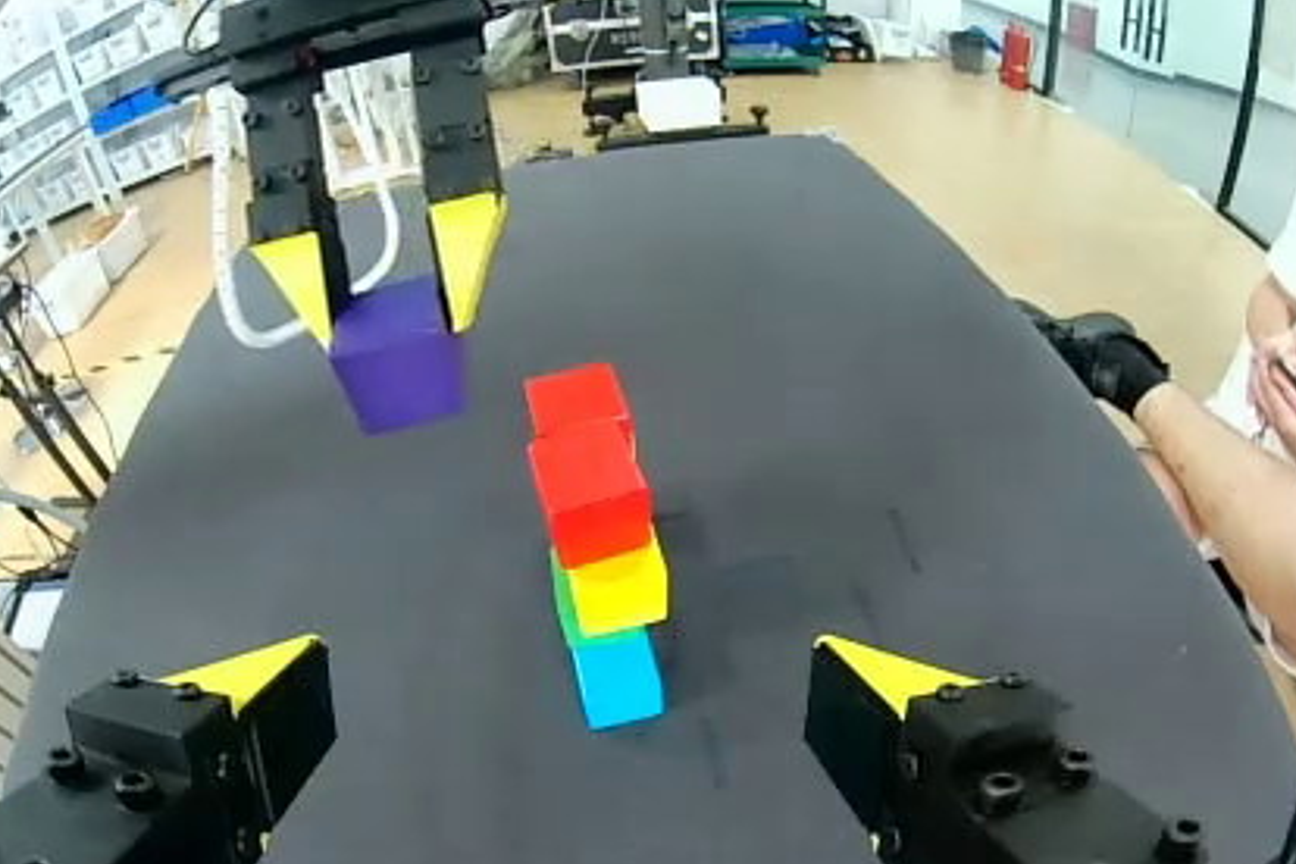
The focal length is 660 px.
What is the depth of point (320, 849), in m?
0.211
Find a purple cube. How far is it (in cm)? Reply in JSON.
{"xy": [396, 352], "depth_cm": 16.7}
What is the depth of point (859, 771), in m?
0.080
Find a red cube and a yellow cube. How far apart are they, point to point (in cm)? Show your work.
Red cube: pixel (590, 483), depth ~ 19.2 cm
Yellow cube: pixel (618, 593), depth ~ 20.3 cm
Difference across the image ~ 3.7 cm
Depth difference = 20.3 - 19.2 = 1.1 cm
Distance = sqrt(difference across the image**2 + depth difference**2) = sqrt(3.7**2 + 1.1**2) = 3.9 cm
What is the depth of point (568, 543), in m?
0.193
